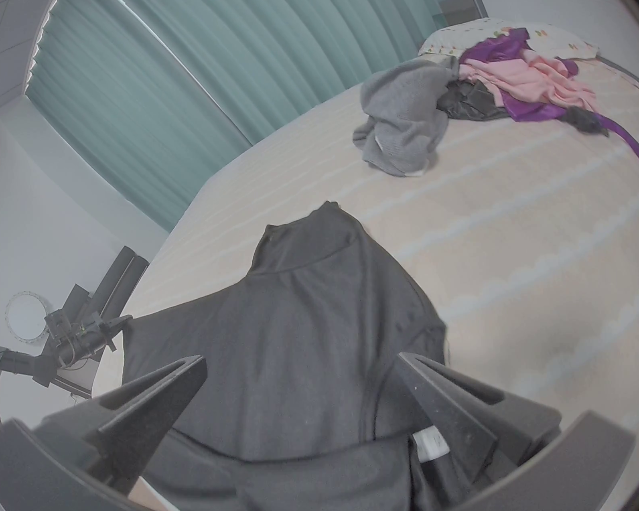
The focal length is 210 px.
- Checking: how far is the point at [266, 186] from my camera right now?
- 53.7 cm
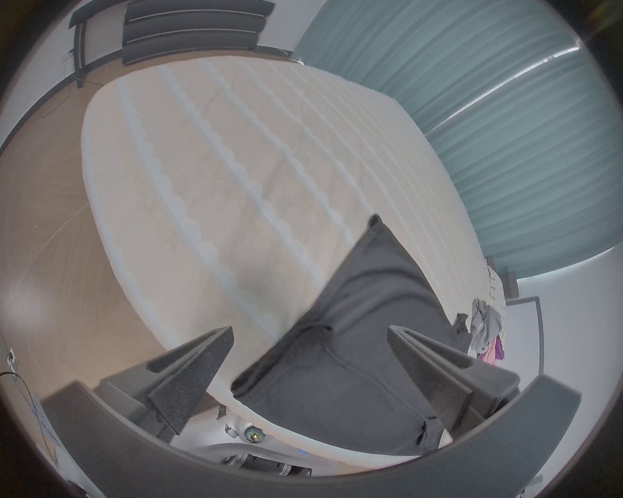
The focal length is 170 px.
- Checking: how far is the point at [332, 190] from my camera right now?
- 23.9 cm
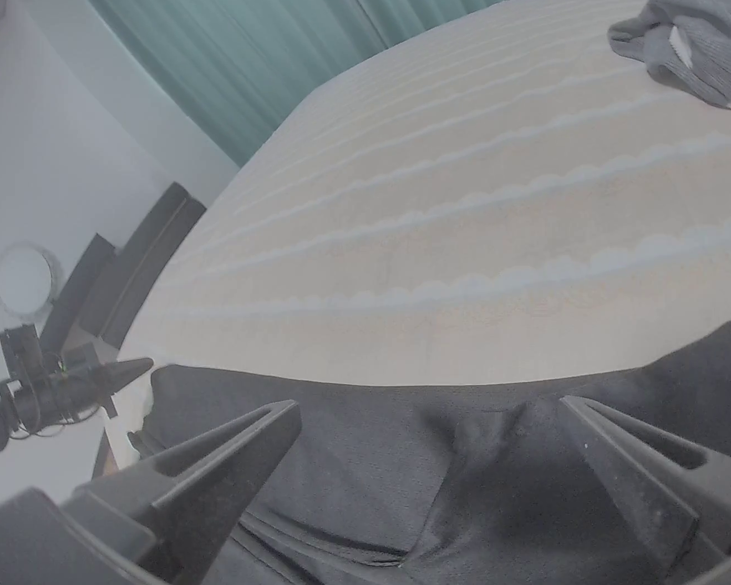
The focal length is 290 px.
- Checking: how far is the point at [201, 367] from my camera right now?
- 33.2 cm
